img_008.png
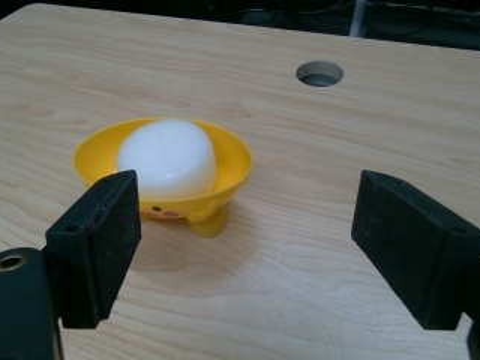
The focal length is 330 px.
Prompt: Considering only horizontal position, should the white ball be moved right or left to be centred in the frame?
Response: right

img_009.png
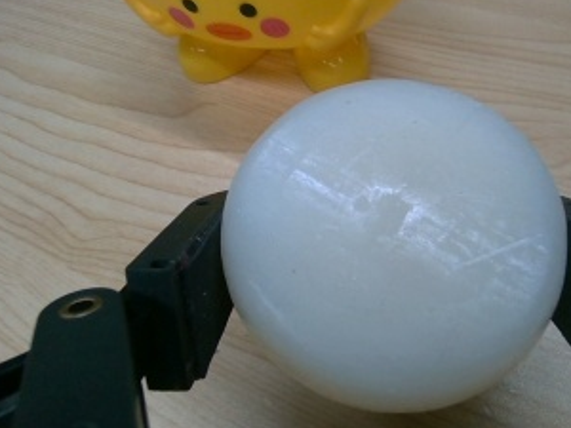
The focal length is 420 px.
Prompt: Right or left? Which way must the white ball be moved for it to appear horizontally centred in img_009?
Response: left

